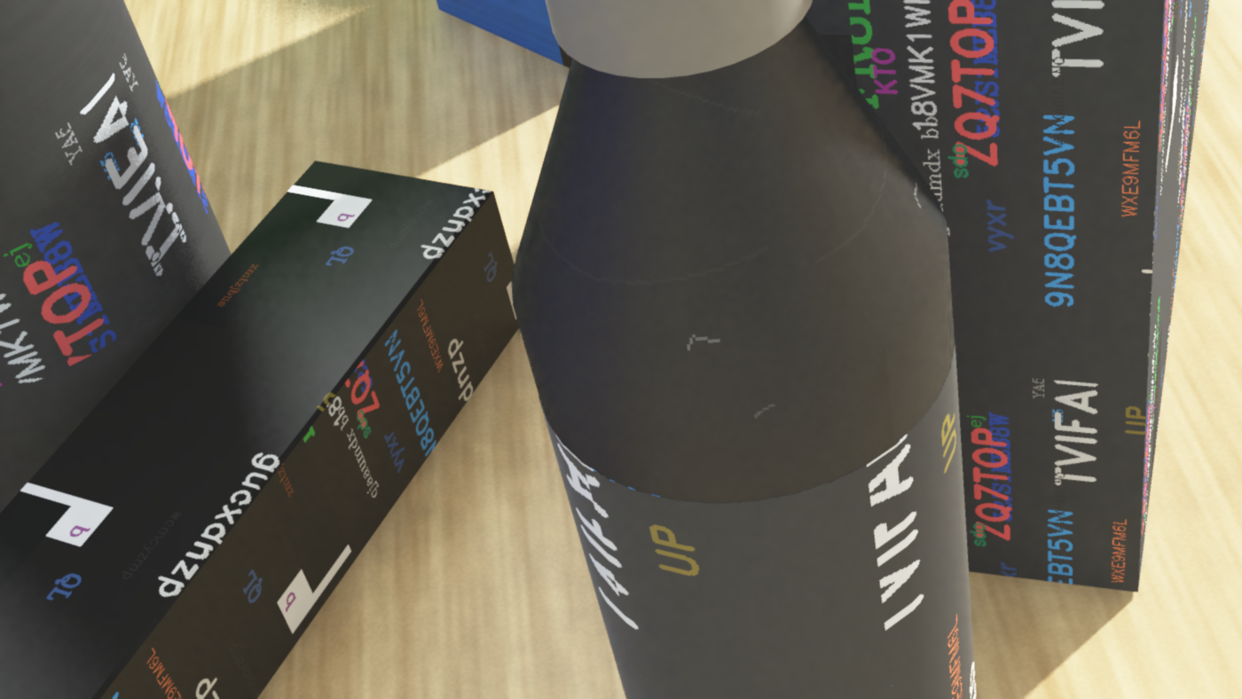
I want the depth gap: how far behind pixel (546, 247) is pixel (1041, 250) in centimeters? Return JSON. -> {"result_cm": 5.5}
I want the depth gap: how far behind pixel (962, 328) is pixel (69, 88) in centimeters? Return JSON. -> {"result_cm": 4.5}
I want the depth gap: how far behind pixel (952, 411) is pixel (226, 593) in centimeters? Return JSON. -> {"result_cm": 8.7}
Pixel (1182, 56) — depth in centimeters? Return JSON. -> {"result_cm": 30.0}
